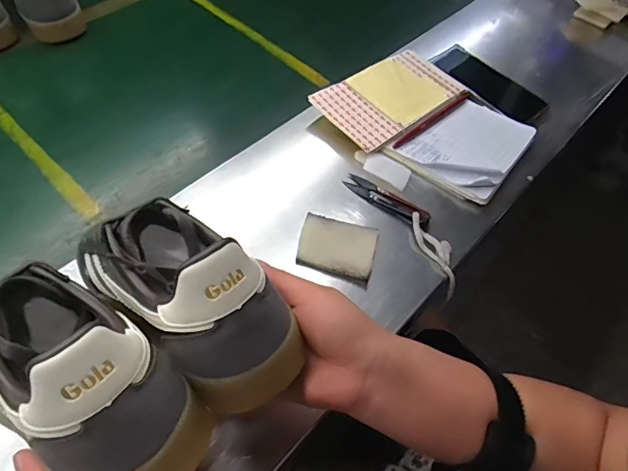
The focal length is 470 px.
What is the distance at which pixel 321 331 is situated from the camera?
290 mm

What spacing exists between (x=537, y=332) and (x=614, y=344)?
23.6 cm

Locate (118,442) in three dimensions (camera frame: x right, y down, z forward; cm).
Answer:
(-8.8, 9.4, 21.4)

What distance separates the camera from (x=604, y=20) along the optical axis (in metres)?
0.76

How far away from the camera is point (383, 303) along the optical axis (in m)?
0.45

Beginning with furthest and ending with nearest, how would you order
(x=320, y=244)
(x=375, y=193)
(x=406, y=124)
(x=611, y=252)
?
(x=611, y=252) → (x=406, y=124) → (x=375, y=193) → (x=320, y=244)

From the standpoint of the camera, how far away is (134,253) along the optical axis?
0.29 meters

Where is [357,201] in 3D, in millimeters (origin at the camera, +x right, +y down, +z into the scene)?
(48, -36, 508)

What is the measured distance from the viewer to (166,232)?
314 mm

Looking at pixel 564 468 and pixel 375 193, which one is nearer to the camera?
pixel 564 468

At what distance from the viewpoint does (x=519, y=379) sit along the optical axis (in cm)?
33.1

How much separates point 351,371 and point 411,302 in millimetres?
182

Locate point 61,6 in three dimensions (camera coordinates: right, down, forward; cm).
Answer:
(-34.2, -31.0, 66.6)

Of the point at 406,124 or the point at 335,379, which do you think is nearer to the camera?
the point at 335,379

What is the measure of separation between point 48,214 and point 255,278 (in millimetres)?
363

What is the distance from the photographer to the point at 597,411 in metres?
0.32

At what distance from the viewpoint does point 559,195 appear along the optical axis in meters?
1.43

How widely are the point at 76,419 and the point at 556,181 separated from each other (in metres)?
1.51

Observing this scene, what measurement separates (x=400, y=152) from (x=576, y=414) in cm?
33.0

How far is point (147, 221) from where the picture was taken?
0.29 metres

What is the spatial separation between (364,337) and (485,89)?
0.54 metres

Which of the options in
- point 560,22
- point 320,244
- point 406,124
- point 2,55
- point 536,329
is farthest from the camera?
point 536,329

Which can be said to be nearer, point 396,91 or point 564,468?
point 564,468
